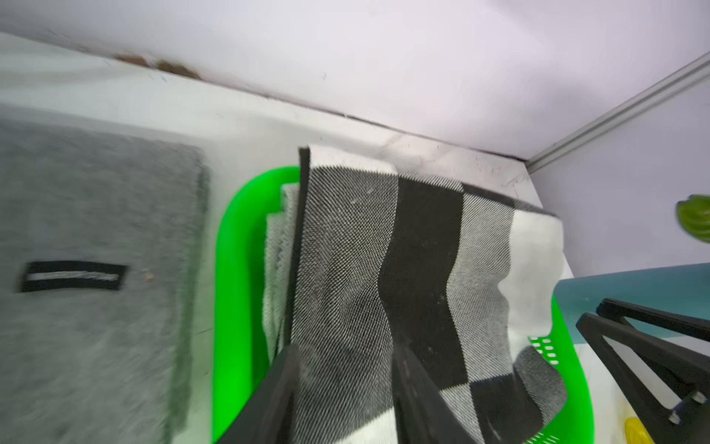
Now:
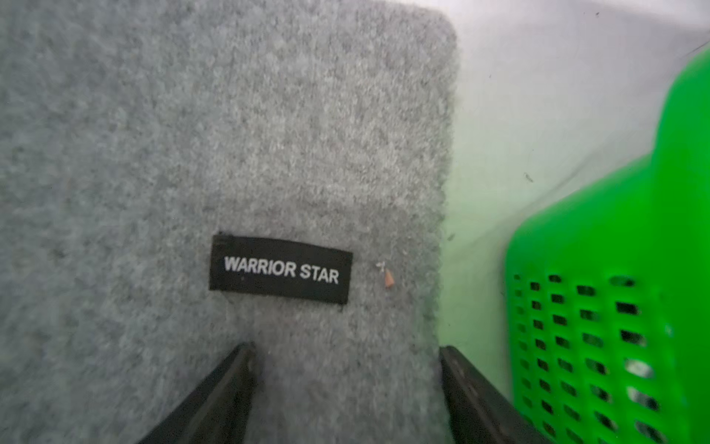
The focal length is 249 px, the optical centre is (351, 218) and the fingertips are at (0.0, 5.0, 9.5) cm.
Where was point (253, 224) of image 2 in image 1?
[57, 254]
